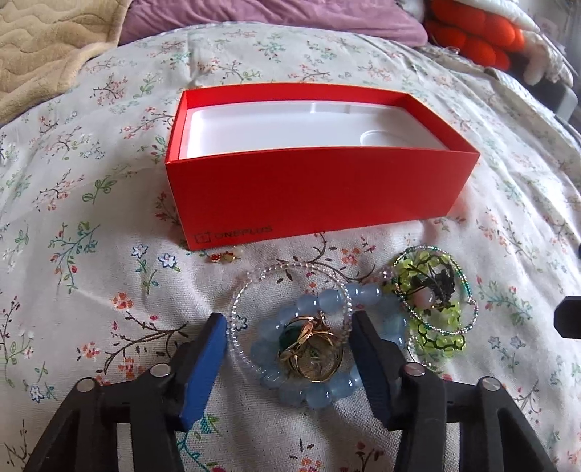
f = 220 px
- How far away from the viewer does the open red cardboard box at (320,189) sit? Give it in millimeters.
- About 127 millimeters from the camera.
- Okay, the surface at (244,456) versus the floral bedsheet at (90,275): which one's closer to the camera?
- It's the surface at (244,456).
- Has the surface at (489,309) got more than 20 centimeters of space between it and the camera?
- No
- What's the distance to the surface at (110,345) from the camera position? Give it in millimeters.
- 98 millimeters or so.
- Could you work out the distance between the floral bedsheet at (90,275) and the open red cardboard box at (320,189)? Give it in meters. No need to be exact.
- Roughly 0.13 meters in a straight line.
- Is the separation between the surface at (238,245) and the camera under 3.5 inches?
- No
